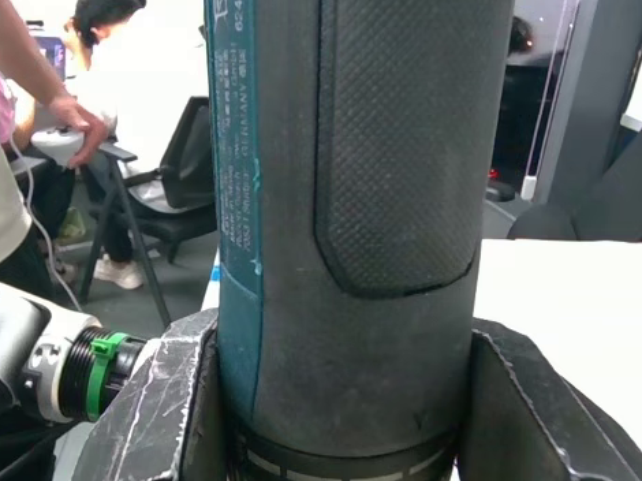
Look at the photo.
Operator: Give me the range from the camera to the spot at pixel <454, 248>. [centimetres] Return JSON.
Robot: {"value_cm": 7}
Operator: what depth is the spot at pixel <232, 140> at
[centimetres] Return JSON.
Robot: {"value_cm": 6}
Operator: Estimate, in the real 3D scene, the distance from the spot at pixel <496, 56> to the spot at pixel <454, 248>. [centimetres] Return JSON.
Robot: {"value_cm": 2}
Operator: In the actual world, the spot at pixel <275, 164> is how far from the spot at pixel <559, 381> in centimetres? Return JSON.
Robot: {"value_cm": 4}
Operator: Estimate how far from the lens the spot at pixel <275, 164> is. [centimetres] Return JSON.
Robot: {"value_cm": 6}
